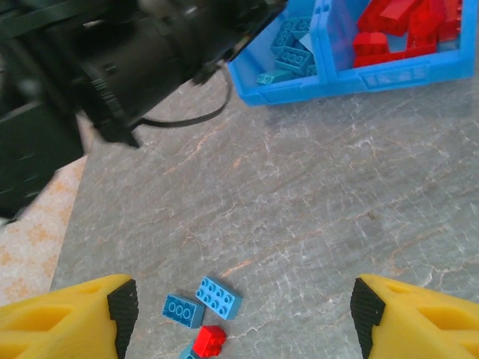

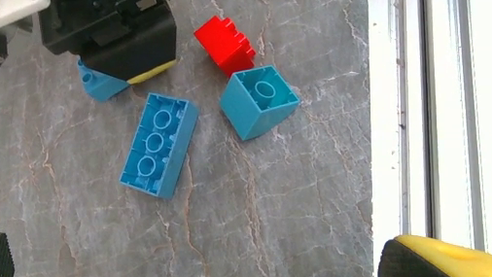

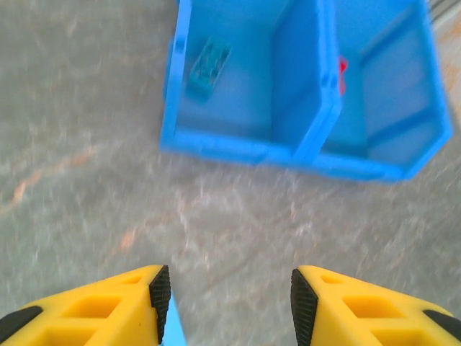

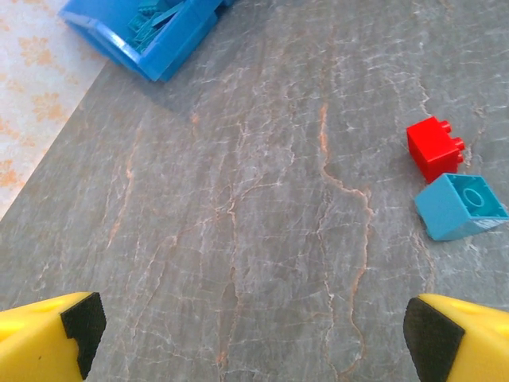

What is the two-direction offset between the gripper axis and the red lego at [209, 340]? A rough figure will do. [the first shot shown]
left: 4 cm, down: 28 cm
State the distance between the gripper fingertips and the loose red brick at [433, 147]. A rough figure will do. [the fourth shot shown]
17 cm
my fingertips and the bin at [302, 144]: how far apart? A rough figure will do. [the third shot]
22 cm
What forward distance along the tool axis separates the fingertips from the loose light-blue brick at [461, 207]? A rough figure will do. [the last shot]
9 cm
